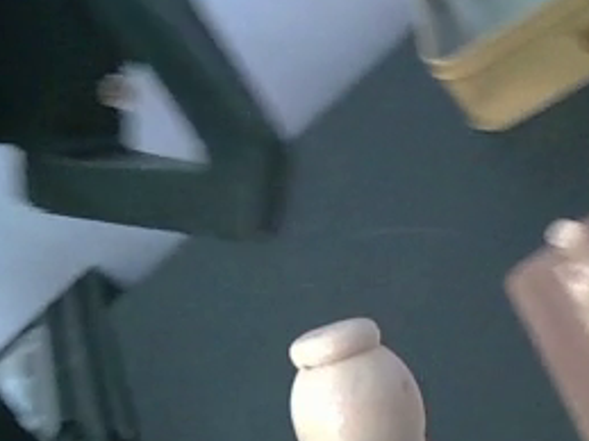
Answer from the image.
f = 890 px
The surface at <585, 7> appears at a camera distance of 47.5 cm.
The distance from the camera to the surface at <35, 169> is 17.6 cm.
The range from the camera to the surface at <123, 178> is 15.4 cm.
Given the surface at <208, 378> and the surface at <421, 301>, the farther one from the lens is the surface at <208, 378>.
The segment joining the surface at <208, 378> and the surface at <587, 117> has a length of 27.8 cm.
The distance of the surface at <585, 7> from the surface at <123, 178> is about 38.6 cm.
